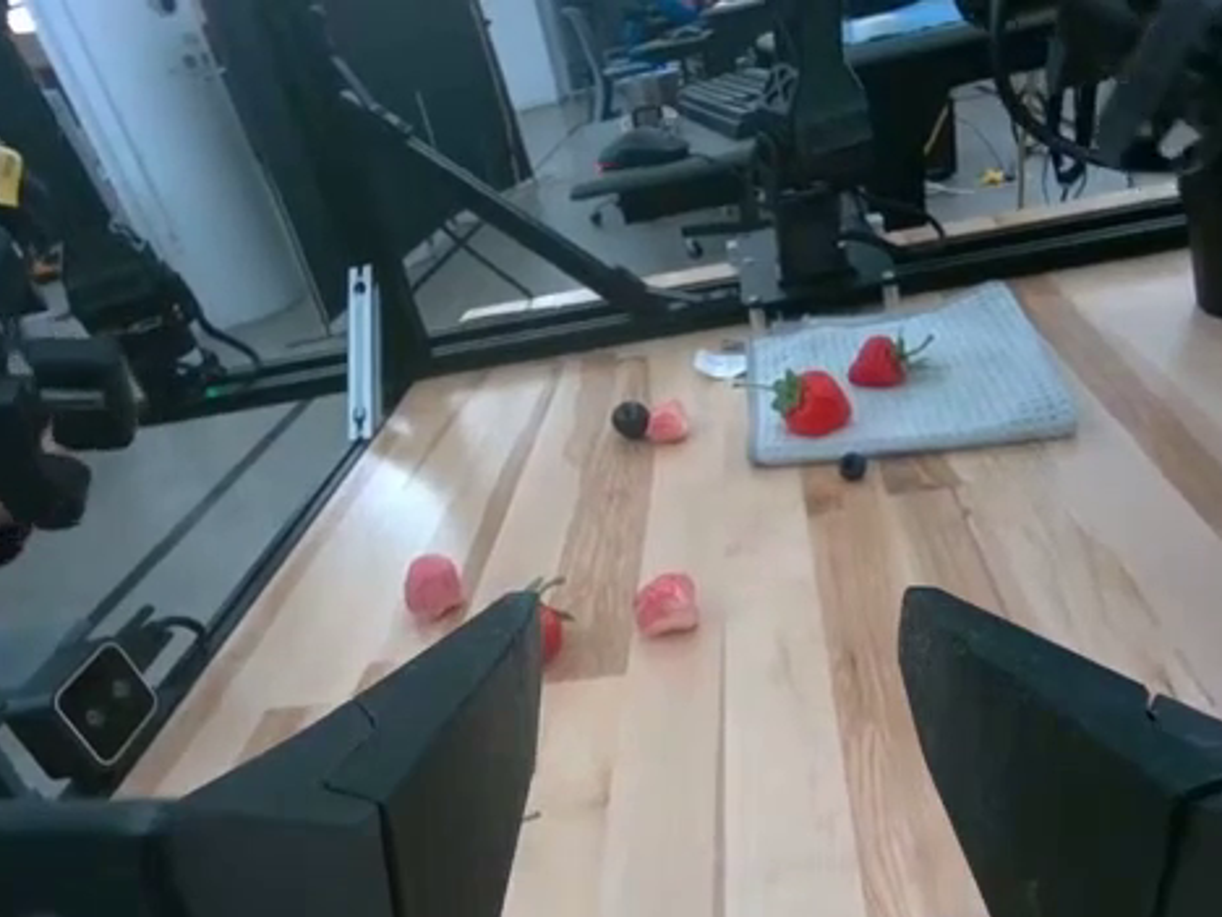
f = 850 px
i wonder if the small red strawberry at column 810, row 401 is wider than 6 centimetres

No.

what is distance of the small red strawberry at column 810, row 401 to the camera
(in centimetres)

Around 49.1 centimetres.

